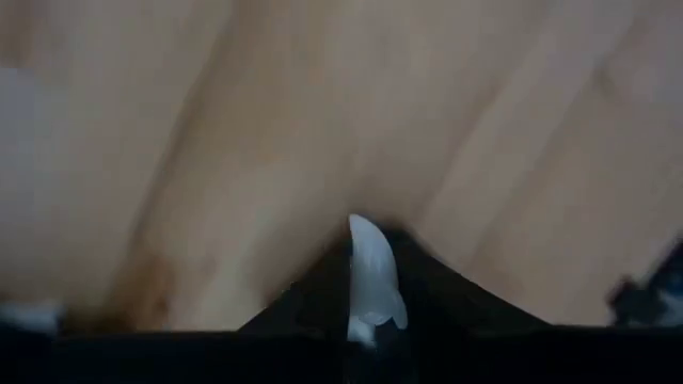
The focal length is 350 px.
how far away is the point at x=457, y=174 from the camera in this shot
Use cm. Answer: 20.2 centimetres
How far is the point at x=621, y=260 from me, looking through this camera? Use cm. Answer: 25.3 centimetres
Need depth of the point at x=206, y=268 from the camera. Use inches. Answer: 7.5 inches
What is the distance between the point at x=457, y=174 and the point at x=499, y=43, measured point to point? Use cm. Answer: 7.3 centimetres
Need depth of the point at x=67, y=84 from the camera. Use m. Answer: 0.149 metres
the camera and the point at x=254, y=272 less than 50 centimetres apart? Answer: yes
